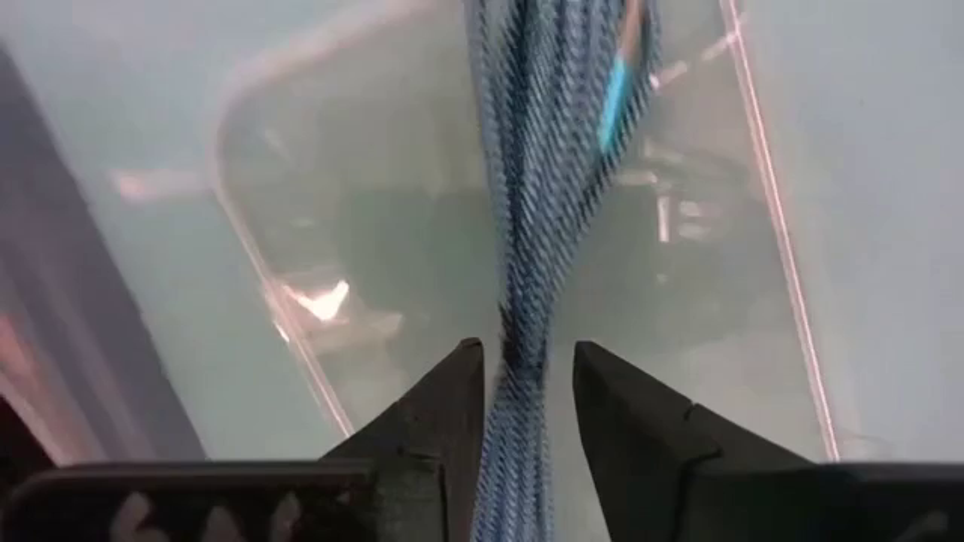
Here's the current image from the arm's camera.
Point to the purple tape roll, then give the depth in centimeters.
I can't spot any purple tape roll.
